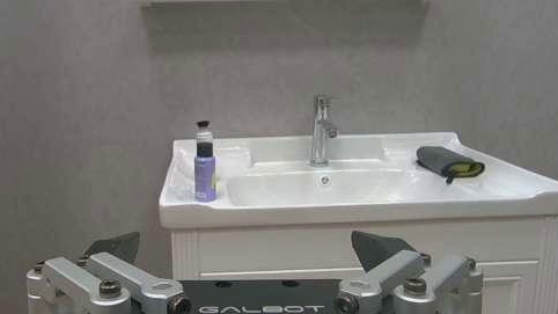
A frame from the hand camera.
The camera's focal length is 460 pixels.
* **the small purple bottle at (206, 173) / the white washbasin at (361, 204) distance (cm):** 30.4
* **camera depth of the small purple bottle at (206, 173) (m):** 0.918
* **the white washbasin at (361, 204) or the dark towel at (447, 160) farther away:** dark towel
